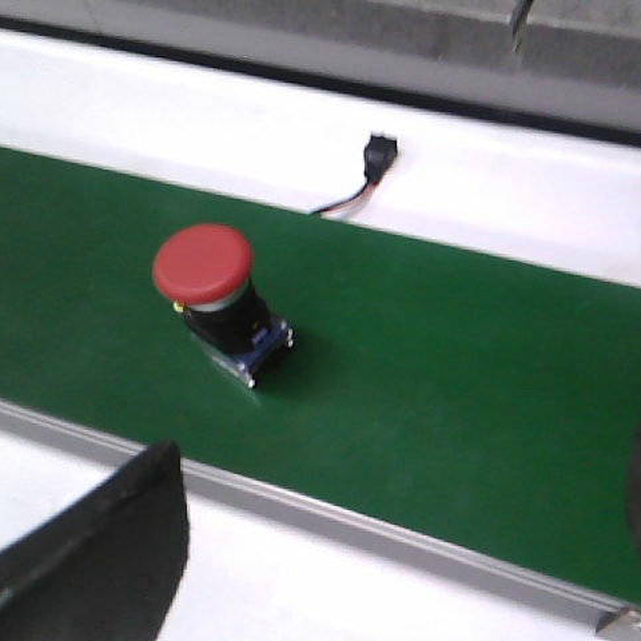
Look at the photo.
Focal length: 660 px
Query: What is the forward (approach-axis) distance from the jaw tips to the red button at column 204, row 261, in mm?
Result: The red button at column 204, row 261 is 136 millimetres ahead.
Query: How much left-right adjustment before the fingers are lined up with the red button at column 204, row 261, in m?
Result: I'd say 0.077 metres to the left.
